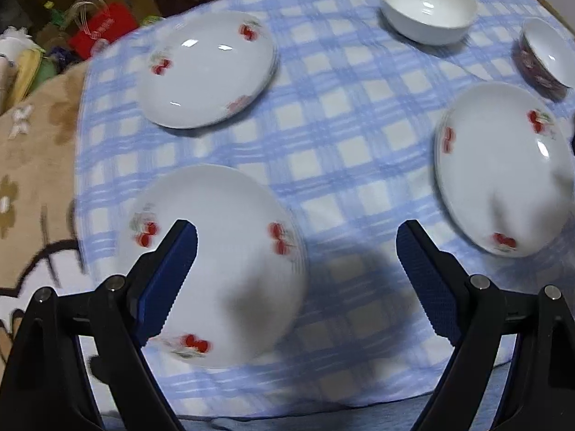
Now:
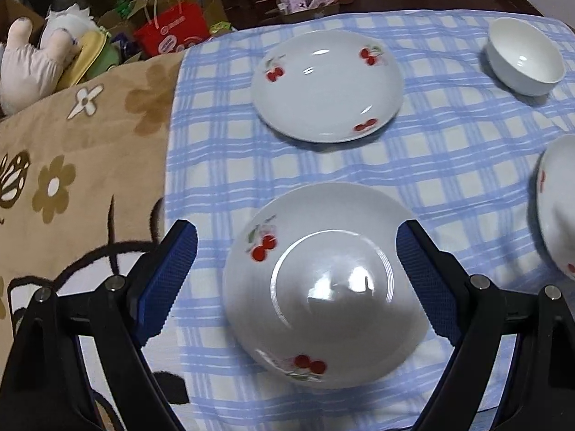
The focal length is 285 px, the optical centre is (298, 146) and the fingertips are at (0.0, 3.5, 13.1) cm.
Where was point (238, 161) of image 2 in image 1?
[125, 156]
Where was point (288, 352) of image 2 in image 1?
[175, 332]
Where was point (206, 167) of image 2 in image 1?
[101, 166]
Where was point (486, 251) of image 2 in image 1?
[369, 226]
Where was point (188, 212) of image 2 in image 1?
[91, 209]
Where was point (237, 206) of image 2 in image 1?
[125, 198]
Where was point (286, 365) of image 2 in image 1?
[176, 344]
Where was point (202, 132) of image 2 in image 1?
[99, 134]
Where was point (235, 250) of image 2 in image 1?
[123, 238]
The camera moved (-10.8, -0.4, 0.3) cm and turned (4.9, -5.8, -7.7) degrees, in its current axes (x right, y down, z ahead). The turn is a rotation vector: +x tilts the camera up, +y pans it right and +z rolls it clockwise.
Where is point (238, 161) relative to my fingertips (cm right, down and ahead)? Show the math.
In image 1: (125, 156)
Lens distortion: too large to triangulate
Estimated depth ~ 30.2 cm
Right of the camera = (x - centre x) * depth / focal length = (238 - 298) * 30.2 / 285 = -6.4 cm
Down from the camera = (y - centre y) * depth / focal length = (161 - 146) * 30.2 / 285 = 1.6 cm
From the fingertips = (right, down, depth) - fingertips = (-6.4, 1.6, 30.2) - (0.0, 3.5, 13.1) = (-6.4, -1.9, 17.1) cm
Between the fingers? no
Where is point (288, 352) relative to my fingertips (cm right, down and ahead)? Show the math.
In image 1: (175, 332)
Lens distortion: too large to triangulate
Estimated depth ~ 19.9 cm
Right of the camera ~ -0.9 cm
Down from the camera ~ 17.8 cm
From the fingertips = (right, down, depth) - fingertips = (-0.9, 17.8, 19.9) - (0.0, 3.5, 13.1) = (-0.9, 14.3, 6.8) cm
Between the fingers? no
